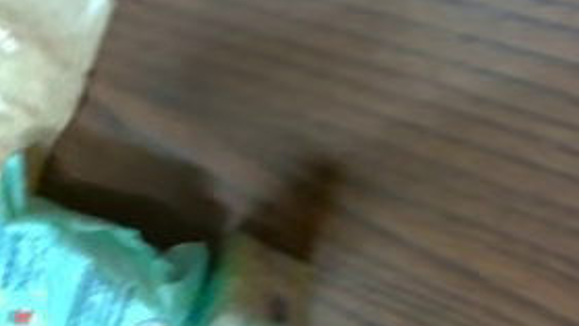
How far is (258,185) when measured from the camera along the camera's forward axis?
8.61 inches

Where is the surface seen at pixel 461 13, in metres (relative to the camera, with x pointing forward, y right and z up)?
(0.198, 0.049, 0.043)

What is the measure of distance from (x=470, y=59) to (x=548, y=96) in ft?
0.081

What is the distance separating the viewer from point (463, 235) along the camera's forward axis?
21.7 cm

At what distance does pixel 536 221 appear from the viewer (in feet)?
0.700

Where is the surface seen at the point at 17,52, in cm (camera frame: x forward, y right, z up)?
(19.9, -8.5, 3.4)

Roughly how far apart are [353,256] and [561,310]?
0.064m

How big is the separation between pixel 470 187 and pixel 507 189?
0.035ft

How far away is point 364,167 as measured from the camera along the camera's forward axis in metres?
0.214

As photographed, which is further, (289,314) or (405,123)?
(405,123)

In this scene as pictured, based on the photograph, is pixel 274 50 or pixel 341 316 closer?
pixel 274 50

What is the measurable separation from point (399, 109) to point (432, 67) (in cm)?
1.6

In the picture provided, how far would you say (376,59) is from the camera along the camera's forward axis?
20.4 centimetres

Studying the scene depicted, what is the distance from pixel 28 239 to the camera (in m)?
0.201

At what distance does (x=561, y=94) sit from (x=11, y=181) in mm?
167

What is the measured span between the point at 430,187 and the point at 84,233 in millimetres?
107

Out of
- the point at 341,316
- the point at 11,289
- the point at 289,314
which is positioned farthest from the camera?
the point at 341,316

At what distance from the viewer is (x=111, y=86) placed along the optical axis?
21.4 cm

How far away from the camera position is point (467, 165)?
0.691 ft

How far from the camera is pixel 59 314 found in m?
0.208

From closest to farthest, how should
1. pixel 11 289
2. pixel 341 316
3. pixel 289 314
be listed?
pixel 289 314 < pixel 11 289 < pixel 341 316

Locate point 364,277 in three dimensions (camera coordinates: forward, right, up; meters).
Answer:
(0.224, 0.023, -0.036)

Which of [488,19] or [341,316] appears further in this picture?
[341,316]
